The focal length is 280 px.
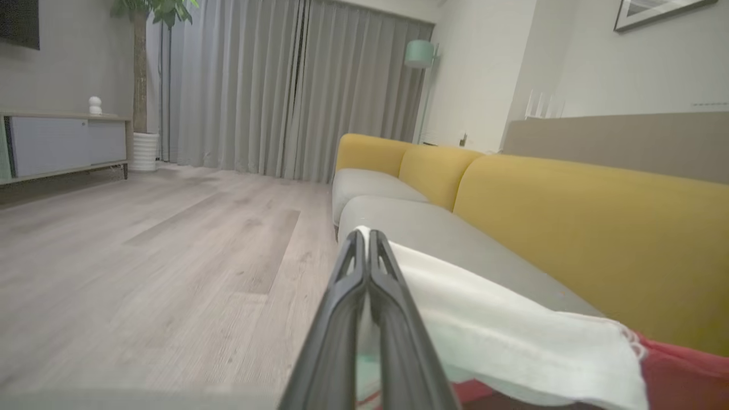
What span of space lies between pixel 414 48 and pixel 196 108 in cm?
249.4

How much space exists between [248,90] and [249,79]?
118 millimetres

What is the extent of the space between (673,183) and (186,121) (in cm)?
389.0

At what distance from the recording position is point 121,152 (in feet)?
6.998

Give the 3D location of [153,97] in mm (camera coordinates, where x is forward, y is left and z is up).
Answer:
(2975, 2317, 1319)

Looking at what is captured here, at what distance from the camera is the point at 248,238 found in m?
1.530

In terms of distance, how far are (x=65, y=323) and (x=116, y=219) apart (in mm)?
926

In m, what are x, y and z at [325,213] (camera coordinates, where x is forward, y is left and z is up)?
(2.256, 0.312, 0.029)

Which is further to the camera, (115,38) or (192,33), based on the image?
(192,33)

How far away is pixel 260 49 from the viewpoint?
3.051 metres

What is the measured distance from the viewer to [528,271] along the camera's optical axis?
751 mm

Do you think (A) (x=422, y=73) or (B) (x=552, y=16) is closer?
(B) (x=552, y=16)

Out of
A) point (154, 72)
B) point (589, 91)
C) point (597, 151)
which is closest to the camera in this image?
point (597, 151)

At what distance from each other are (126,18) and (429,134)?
305.0 centimetres

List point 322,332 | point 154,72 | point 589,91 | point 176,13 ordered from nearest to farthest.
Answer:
point 322,332 < point 589,91 < point 176,13 < point 154,72

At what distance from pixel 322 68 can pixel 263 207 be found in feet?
6.468

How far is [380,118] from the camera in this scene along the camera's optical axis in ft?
11.143

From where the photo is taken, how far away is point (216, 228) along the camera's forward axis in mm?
1598

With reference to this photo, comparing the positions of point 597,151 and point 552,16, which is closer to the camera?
point 597,151

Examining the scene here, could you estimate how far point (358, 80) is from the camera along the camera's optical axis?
3.250 m

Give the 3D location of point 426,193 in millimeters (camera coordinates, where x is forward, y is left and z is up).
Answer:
(1892, -423, 160)

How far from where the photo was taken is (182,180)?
249.6cm

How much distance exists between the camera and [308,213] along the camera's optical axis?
2.155 meters
